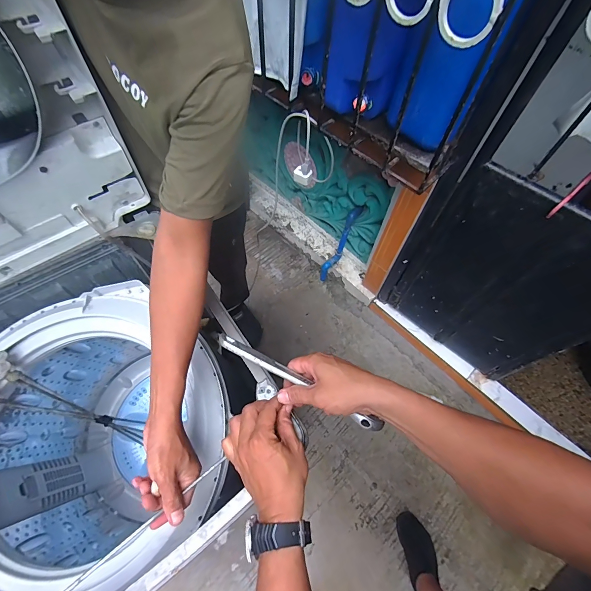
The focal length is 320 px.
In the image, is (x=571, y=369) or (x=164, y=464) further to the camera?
(x=571, y=369)

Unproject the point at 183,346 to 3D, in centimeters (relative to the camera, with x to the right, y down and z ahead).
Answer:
(-14.6, 6.6, 41.1)

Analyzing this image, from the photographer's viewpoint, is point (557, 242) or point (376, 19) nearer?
point (376, 19)

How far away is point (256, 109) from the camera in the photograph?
1331 mm

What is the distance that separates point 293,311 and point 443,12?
3.527ft

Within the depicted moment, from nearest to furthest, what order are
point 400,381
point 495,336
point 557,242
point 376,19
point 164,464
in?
point 164,464 < point 376,19 < point 557,242 < point 495,336 < point 400,381

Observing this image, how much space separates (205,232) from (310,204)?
1.120 m

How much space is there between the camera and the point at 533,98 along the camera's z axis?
605 mm

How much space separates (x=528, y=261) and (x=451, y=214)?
225mm

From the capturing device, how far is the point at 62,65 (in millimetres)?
431

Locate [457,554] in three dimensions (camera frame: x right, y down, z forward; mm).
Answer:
(515, 823, 1001)

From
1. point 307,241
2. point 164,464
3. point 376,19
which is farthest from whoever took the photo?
point 307,241

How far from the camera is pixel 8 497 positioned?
0.573 metres

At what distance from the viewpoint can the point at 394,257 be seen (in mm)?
1131

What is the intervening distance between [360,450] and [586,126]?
3.542 ft

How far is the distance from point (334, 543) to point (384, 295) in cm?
88.6

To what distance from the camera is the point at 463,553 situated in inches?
39.49

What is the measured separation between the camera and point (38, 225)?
51.8 centimetres

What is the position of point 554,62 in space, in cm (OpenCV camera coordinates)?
(45.2, -40.6, 55.1)

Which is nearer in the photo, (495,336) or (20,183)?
(20,183)

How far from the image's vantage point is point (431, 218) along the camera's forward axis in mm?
916

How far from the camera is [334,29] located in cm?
67.4

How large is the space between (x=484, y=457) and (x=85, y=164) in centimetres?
67.1
